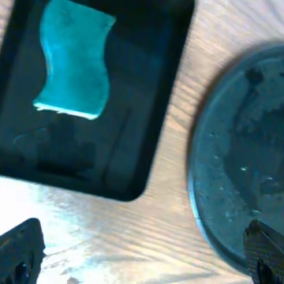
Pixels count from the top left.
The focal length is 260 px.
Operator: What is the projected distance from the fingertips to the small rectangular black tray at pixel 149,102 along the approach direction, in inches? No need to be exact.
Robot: 10 in.
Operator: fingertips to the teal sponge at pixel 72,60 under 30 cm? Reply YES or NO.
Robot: YES.
